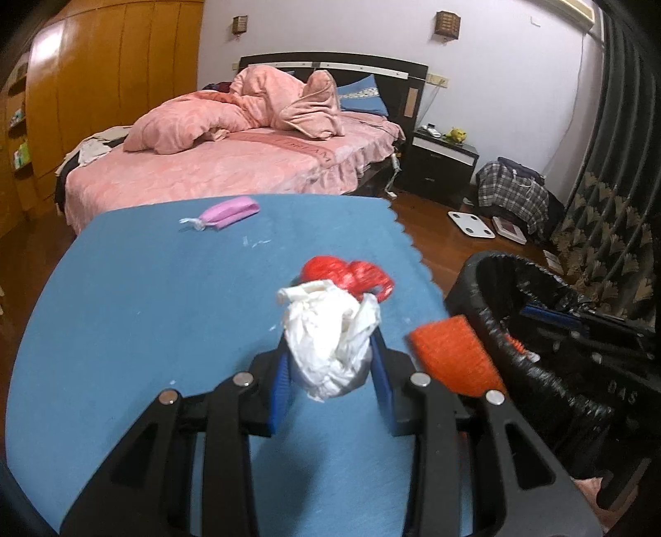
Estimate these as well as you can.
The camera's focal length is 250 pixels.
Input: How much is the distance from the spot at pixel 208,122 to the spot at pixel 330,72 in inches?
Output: 63.1
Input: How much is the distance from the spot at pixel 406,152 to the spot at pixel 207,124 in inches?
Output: 54.0
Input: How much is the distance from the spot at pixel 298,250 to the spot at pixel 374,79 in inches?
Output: 80.8
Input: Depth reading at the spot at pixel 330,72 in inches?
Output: 68.5
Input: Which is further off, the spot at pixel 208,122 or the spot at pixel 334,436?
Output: spot at pixel 208,122
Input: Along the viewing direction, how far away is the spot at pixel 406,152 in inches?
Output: 64.7
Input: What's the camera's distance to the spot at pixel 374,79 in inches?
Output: 63.8
